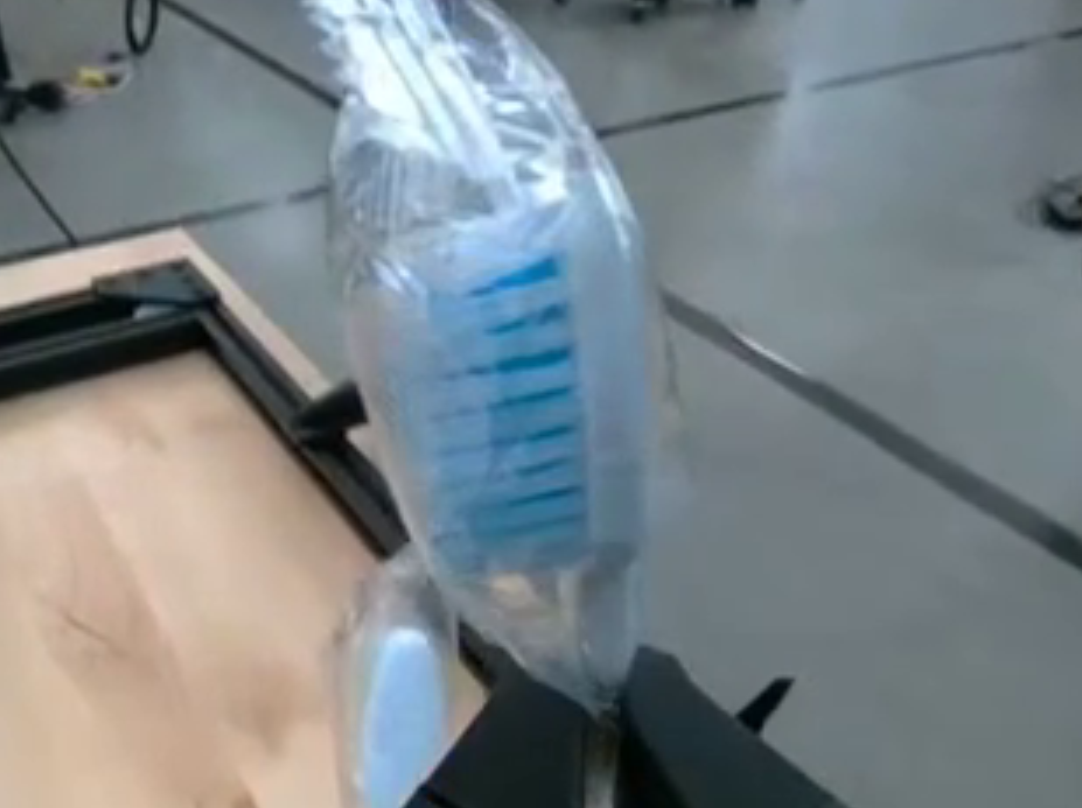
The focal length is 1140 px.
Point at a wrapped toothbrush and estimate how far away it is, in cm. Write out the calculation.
Position in the image: (481, 397)
Endpoints: (348, 334), (645, 281)
Size in the image = √((645 - 348)² + (334 - 281)²) = 302 px
Real size ≈ 2.6 cm
Distance = focal length · real size / size in the image = 1140 · 2.6 / 302 = 9.8 cm
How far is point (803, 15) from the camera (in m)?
4.666
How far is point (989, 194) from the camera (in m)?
3.150
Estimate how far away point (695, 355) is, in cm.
242.4
